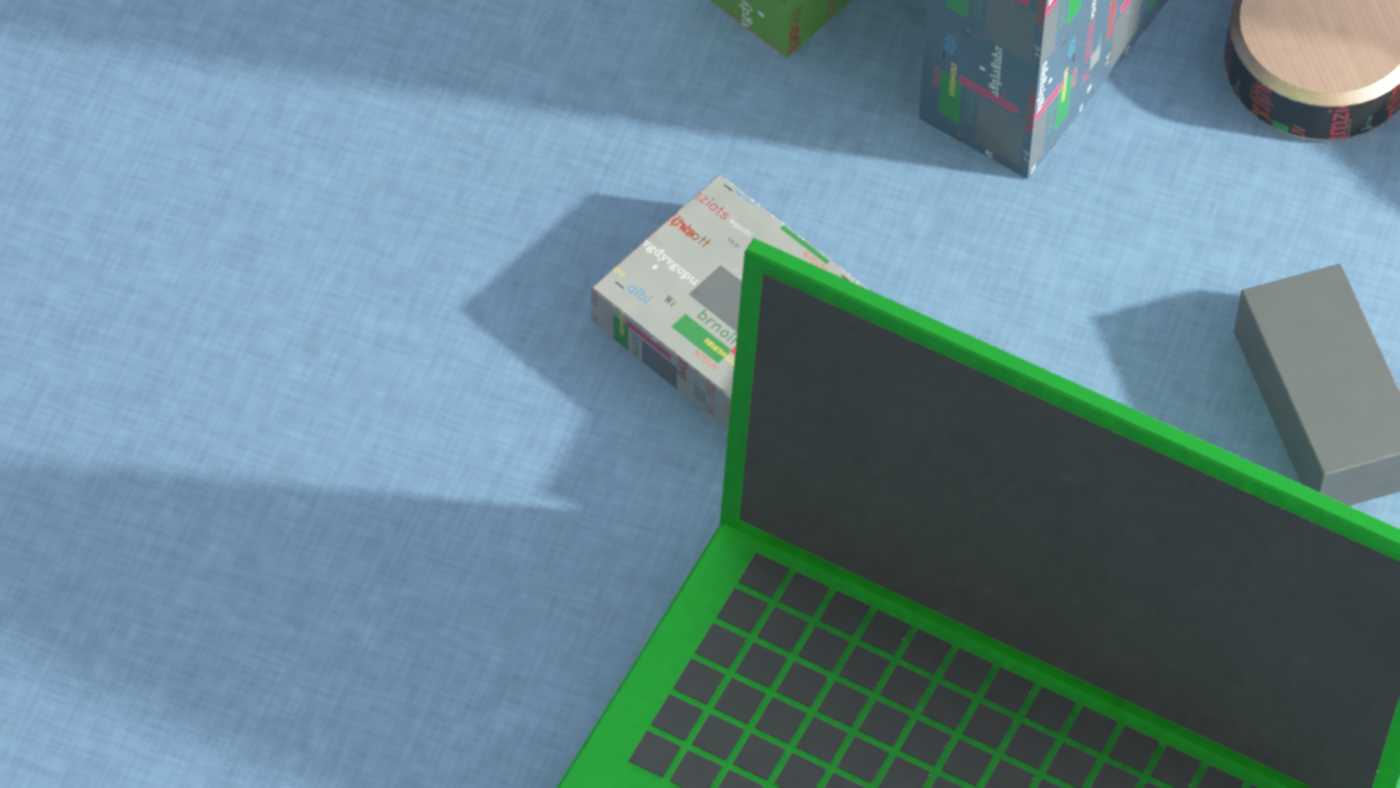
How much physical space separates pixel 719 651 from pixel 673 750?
0.050 meters

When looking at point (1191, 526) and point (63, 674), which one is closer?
point (1191, 526)

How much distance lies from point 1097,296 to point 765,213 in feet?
0.490

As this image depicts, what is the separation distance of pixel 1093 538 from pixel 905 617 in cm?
12.8

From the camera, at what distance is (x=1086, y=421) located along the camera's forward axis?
6.215 ft

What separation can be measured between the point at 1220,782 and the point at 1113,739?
47 mm

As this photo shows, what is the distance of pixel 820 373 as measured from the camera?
195.8cm

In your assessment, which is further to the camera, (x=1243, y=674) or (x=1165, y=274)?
(x=1165, y=274)

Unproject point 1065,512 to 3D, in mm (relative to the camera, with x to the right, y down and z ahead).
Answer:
(144, 47, 1945)

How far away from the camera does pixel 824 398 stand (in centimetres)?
196.9

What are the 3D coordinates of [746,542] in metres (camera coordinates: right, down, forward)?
(0.019, 0.062, 2.067)

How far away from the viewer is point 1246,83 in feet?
7.155

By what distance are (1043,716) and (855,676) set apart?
0.079 m

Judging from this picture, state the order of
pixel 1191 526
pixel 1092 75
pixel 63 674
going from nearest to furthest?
pixel 1191 526 → pixel 63 674 → pixel 1092 75

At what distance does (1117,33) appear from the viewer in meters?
2.183

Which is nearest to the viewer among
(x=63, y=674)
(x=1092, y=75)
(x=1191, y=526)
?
(x=1191, y=526)

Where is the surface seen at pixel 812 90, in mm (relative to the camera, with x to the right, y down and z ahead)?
(50, -135, 2203)

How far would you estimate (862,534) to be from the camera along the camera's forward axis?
202.6 centimetres

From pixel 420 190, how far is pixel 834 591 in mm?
275

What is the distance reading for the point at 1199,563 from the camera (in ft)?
6.317

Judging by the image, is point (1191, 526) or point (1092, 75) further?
point (1092, 75)

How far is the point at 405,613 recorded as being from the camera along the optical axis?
2.063 metres

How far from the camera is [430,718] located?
2.037 metres
